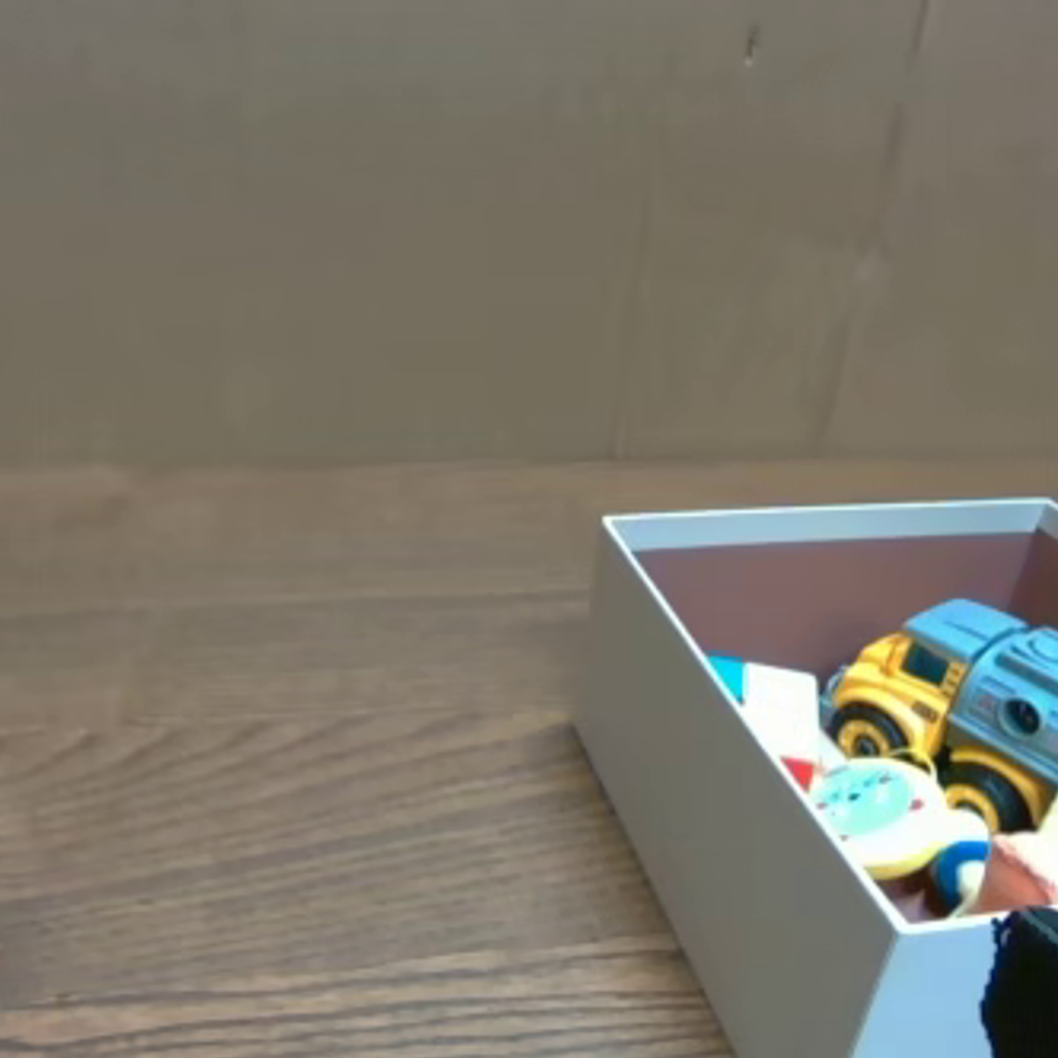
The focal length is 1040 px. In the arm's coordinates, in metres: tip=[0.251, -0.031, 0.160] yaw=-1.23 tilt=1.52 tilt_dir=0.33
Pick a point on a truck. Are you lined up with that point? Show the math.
Truck: at (979, 689)
Spot straight below the gripper: below the picture
Offset right in the picture ~ 0.174 m
Offset up in the picture ~ 0.215 m
Picture right, in the arm's axes = (cos(yaw), sin(yaw)) = (cos(-1.23), sin(-1.23)) = (0.334, -0.942)
Picture up, in the arm's axes = (-sin(yaw), cos(yaw)) = (0.942, 0.334)
Move = offset right * picture right + offset up * picture up = 0.174 * (0.334, -0.942) + 0.215 * (0.942, 0.334) = (0.261, -0.092) m
New position = tip + move = (0.251, -0.031) + (0.261, -0.092) = (0.512, -0.123) m
Distance to move = sqrt(0.261**2 + (-0.092)**2) = 0.277 m
Lined up (within 0.02 m)? 0.277 >= 0.02, so no
